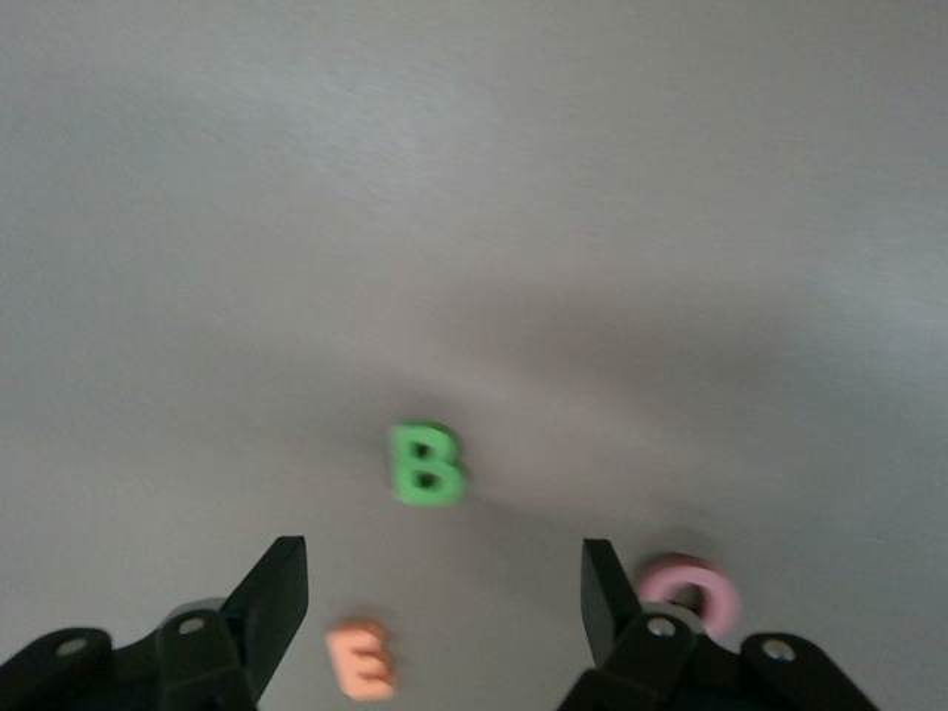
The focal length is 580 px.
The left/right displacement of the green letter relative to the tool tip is 10 millimeters left.
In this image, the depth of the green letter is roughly 217 millimeters.
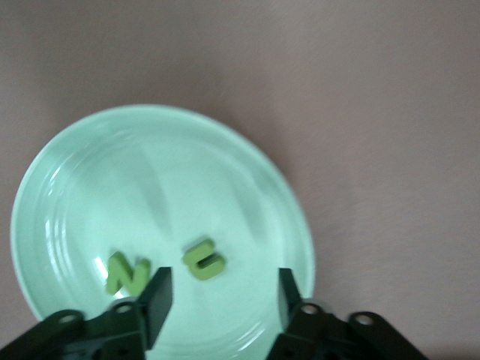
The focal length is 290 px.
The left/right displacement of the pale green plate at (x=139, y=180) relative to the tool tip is 59 millimeters left.
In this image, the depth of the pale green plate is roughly 196 millimeters.
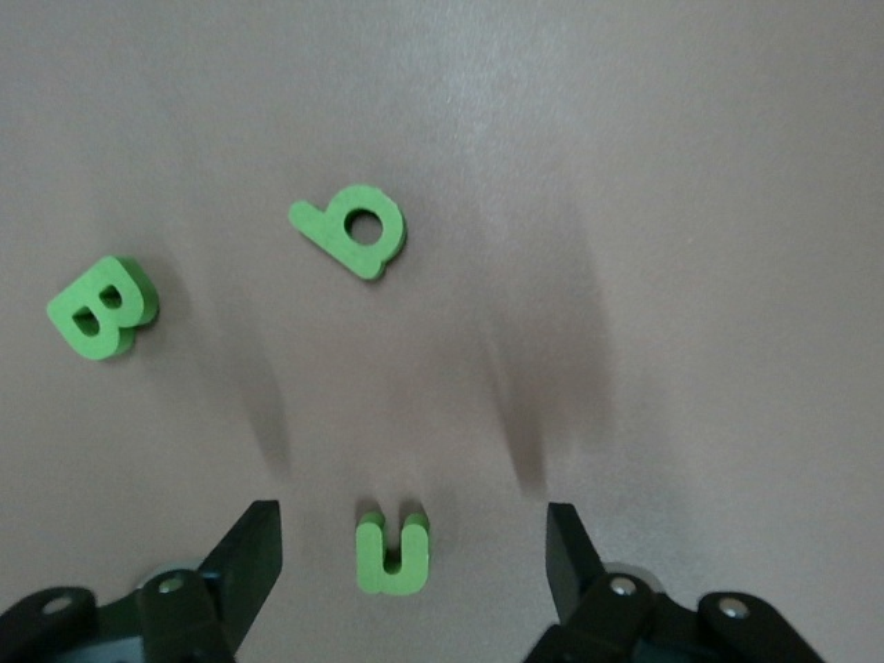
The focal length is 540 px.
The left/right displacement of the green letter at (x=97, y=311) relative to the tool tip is 100 millimeters left.
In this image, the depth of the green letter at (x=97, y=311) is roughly 168 millimeters.
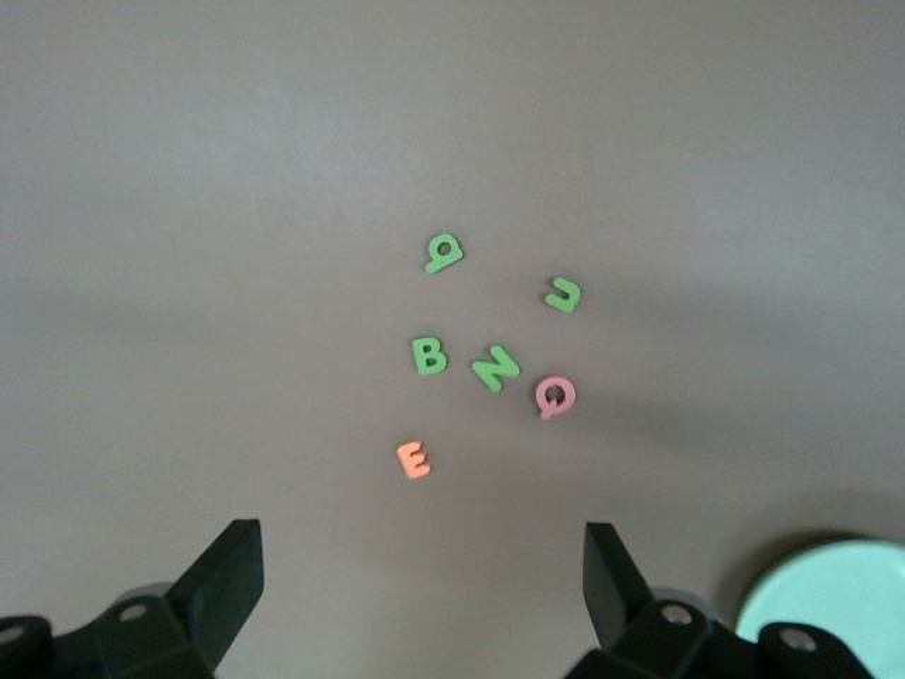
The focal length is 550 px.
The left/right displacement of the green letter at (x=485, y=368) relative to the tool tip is 34 millimeters right.
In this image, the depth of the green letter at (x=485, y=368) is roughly 466 millimeters.
